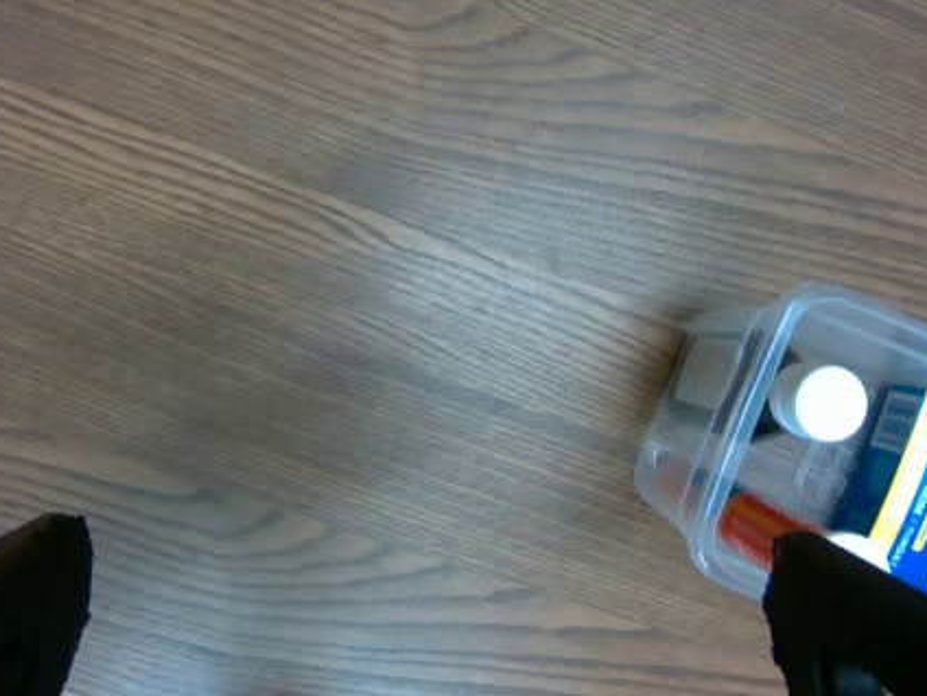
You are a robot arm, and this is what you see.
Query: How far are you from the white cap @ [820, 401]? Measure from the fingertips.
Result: Looks like 23.4 cm.
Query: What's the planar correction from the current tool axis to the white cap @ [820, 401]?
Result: Move 15.2 cm right and 8.1 cm down.
